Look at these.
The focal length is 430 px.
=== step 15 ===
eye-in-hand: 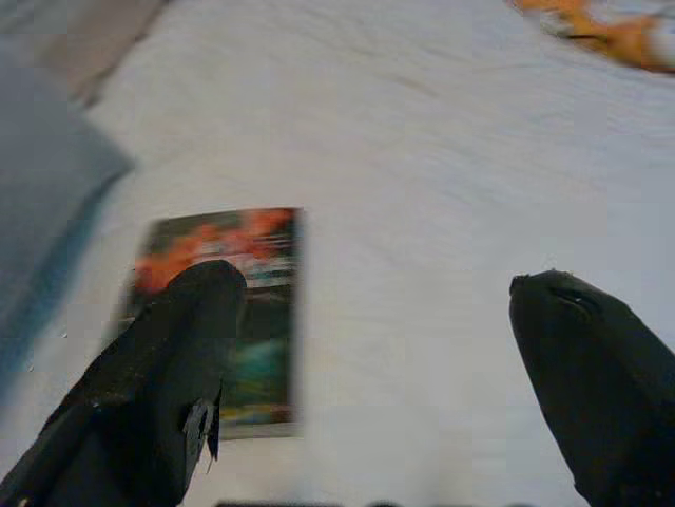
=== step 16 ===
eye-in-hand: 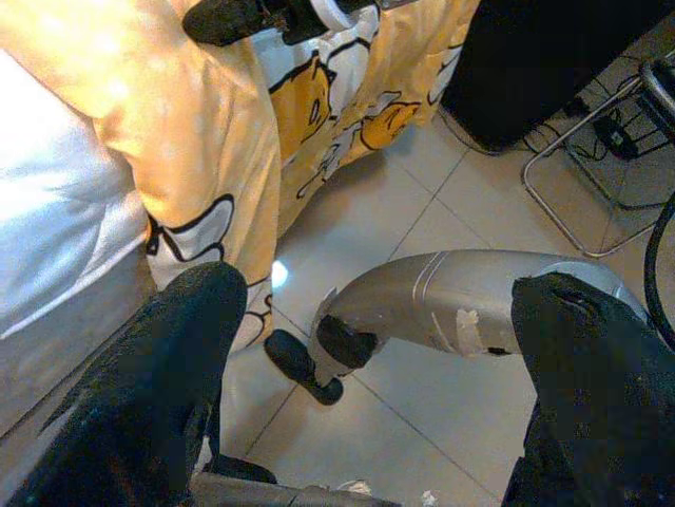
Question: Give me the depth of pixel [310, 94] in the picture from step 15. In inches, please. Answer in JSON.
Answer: {"answer_in": 22.3}

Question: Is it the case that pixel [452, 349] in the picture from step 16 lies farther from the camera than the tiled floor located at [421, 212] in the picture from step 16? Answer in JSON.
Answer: {"answer": false}

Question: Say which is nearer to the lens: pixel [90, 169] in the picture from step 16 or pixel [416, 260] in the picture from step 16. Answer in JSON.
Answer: {"answer": "pixel [90, 169] in the picture from step 16"}

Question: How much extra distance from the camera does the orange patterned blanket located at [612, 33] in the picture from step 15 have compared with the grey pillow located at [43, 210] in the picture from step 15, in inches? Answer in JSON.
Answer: {"answer_in": 10.7}

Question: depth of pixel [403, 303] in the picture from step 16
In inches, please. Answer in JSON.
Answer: {"answer_in": 16.0}

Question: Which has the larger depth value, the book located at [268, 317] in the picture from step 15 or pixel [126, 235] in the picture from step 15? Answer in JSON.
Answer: {"answer": "pixel [126, 235] in the picture from step 15"}

